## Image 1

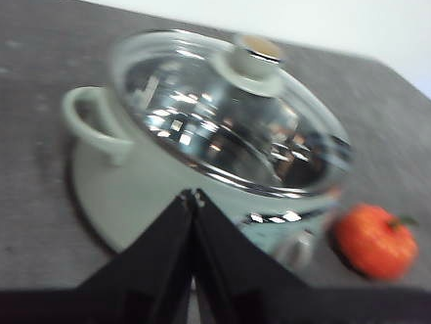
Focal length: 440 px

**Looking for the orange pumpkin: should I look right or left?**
right

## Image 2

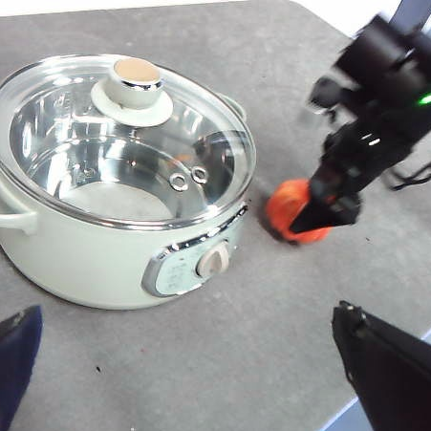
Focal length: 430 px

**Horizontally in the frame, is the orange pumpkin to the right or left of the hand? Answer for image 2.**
right

